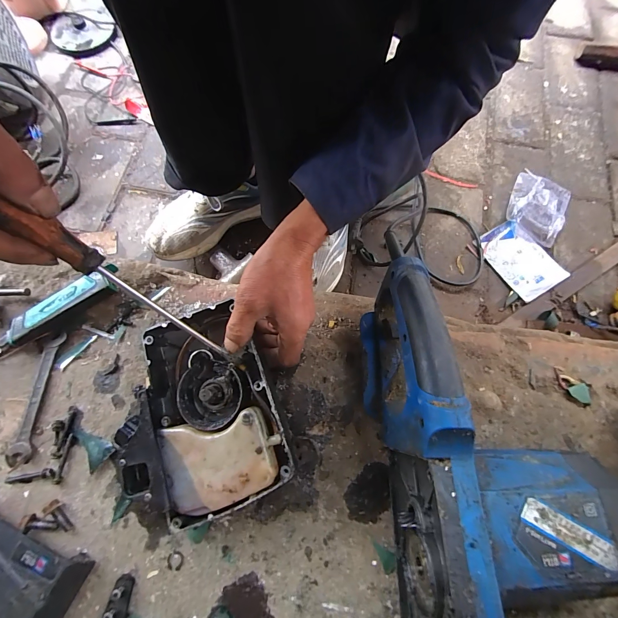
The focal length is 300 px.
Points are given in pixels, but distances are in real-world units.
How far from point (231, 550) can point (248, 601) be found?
4.6 cm

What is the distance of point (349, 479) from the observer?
325 millimetres

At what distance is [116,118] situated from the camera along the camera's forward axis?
70.1cm

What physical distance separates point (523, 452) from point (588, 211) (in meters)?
0.63

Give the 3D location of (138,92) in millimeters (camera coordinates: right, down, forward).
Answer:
(-400, -507, 714)

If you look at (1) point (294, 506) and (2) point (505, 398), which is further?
(2) point (505, 398)

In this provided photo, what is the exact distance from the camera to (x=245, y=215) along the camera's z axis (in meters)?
0.58

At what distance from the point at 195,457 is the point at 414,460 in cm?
20.3

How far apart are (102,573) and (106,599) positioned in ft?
0.07

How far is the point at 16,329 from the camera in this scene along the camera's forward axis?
0.34m

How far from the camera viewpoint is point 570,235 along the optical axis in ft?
2.00

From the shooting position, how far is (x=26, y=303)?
37.4 cm

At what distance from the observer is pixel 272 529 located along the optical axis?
1.012ft

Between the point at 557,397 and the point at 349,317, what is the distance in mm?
262

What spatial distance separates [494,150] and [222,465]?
808 mm

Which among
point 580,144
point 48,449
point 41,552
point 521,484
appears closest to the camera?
point 521,484

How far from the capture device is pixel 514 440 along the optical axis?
1.124ft

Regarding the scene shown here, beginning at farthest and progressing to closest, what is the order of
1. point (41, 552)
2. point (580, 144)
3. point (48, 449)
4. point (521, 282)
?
point (580, 144), point (521, 282), point (48, 449), point (41, 552)

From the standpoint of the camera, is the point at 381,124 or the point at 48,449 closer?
the point at 381,124

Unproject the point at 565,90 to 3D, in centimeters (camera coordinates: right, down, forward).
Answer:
(62.4, -53.3, 74.1)

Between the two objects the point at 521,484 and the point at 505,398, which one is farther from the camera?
the point at 505,398

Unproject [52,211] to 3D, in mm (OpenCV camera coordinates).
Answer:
(-165, -63, 195)

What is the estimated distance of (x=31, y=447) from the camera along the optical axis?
1.063 ft
